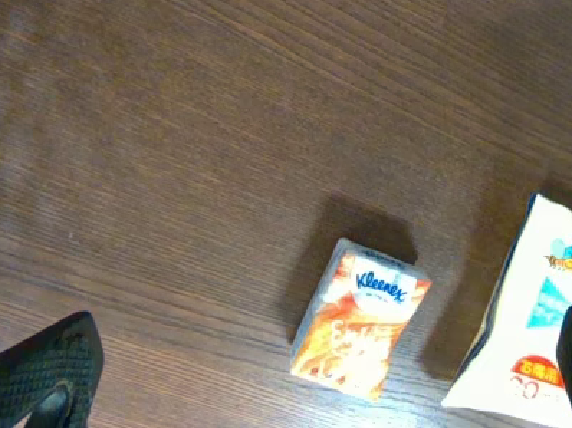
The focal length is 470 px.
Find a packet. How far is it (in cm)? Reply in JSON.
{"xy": [371, 289], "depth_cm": 23.9}
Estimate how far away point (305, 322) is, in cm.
25.6
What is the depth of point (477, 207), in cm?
27.5
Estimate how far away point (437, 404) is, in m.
0.290
